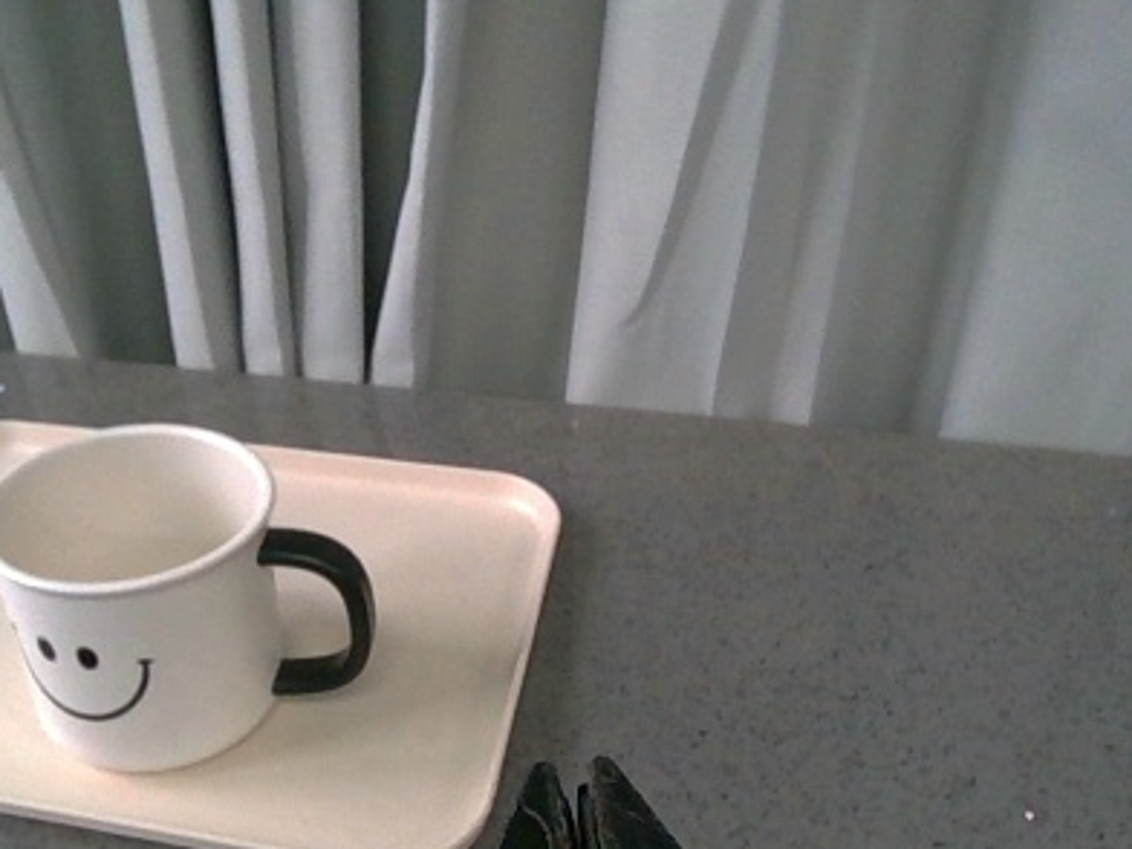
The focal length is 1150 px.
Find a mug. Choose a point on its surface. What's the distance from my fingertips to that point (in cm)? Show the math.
Where the fingertips would meet: at (570, 794), depth ≈ 10.0 cm
Mug: at (128, 544), depth ≈ 41.8 cm
Ahead = object depth − fingertip depth = 41.8 − 10.0 = 31.8 cm
Right of the fingertips ≈ -13.6 cm
Down from the fingertips ≈ -2.0 cm
Total distance = √(ahead² + right² + down²) = √(31.8² + (-13.6)² + (-2.0)²) = 34.6 cm
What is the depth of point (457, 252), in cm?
58.9
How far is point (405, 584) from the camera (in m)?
0.484
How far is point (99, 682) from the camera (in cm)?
36.1
